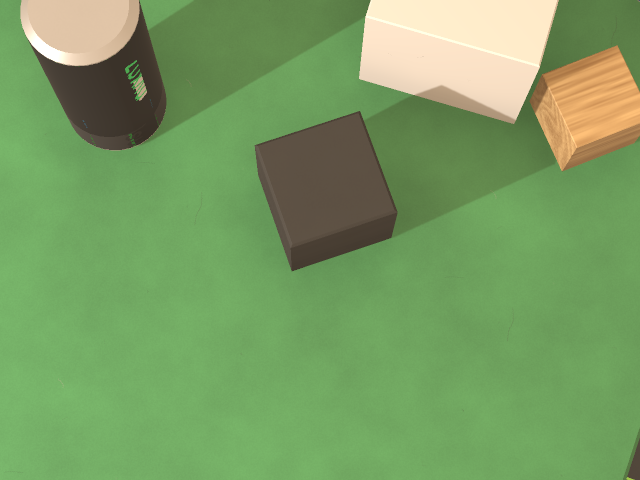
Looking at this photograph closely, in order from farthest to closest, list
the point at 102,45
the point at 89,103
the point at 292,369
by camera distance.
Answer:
1. the point at 292,369
2. the point at 89,103
3. the point at 102,45

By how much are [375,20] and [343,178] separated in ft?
0.26

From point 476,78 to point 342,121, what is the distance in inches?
2.84

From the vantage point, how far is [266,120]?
2.471ft

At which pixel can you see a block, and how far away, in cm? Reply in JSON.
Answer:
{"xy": [588, 107], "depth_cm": 71.2}

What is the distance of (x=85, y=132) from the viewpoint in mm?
724

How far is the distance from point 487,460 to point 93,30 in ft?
0.95

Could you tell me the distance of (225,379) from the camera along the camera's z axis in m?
0.72

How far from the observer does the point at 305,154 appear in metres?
0.69

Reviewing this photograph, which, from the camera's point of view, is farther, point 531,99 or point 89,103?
point 531,99

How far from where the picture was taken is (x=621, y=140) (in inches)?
28.83

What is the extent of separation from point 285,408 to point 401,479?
6.9cm

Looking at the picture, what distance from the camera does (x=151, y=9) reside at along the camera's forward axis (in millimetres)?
767

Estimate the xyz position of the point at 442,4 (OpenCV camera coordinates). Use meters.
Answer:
(0.059, -0.113, 0.677)

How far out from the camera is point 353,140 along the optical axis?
69.3cm

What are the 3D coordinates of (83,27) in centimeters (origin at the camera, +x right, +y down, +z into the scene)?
(-10.4, -9.4, 62.2)

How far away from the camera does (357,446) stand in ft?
2.34

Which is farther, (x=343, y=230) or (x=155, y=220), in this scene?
(x=155, y=220)
